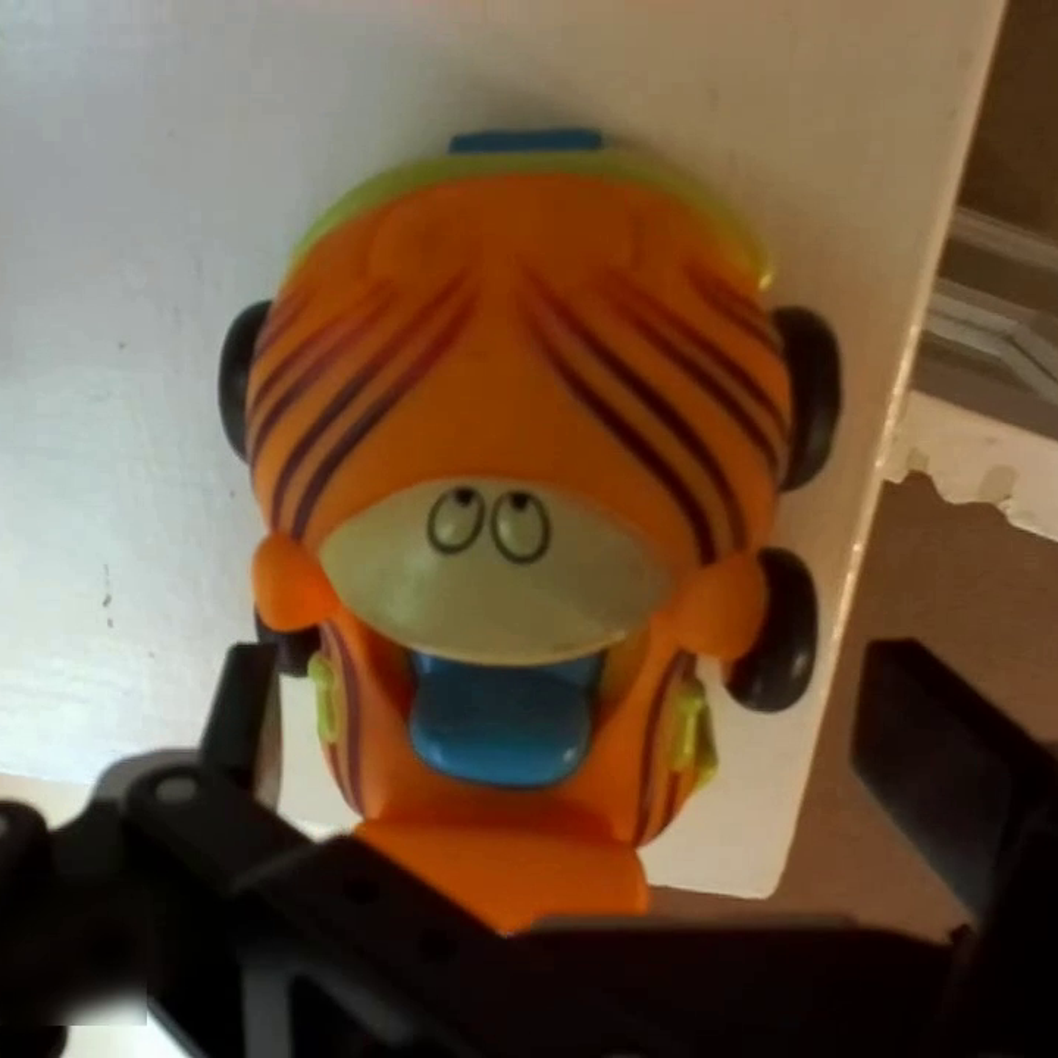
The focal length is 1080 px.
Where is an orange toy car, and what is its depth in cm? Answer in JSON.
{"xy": [532, 409], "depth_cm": 13.6}
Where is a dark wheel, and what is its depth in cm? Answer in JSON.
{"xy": [767, 678], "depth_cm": 18.1}
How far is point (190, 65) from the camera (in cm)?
18.2
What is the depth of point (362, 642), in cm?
16.7
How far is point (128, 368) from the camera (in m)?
0.209
